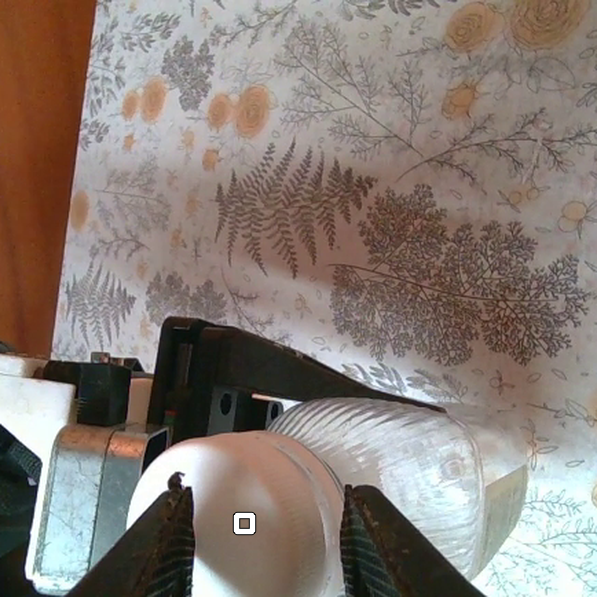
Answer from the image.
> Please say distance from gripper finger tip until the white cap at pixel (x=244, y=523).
I'd put it at 0.005 meters.
